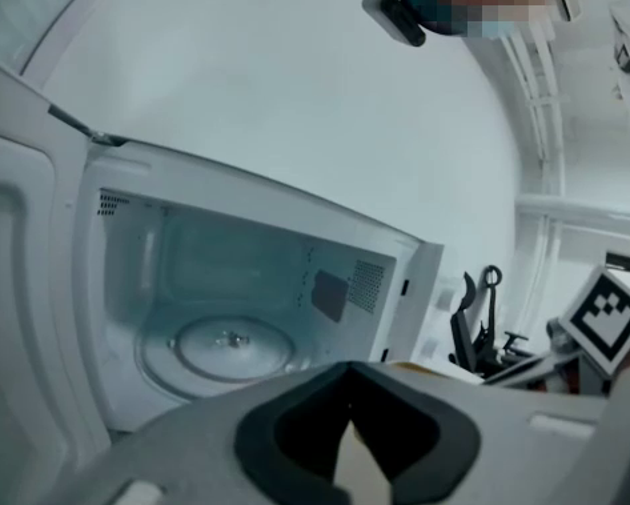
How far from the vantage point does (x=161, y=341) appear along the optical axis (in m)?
0.223

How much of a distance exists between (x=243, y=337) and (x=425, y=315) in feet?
0.901

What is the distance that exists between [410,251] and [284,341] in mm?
250

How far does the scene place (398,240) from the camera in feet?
0.799

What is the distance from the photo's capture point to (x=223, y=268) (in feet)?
1.246

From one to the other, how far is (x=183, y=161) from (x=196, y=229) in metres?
0.255

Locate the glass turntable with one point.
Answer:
[225, 345]

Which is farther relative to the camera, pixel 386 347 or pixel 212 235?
pixel 212 235

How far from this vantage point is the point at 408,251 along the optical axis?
25.6 cm

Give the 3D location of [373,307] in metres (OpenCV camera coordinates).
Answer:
(0.081, 0.076, 0.265)

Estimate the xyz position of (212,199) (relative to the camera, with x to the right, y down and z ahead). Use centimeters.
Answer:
(-7.4, -3.9, 13.8)

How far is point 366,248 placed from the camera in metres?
0.220

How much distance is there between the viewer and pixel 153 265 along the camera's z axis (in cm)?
31.1

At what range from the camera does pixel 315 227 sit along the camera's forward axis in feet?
0.601

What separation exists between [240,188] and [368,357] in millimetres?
255

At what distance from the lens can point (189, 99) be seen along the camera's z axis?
339mm

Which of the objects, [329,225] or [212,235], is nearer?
[329,225]

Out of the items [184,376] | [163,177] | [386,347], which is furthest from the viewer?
[386,347]
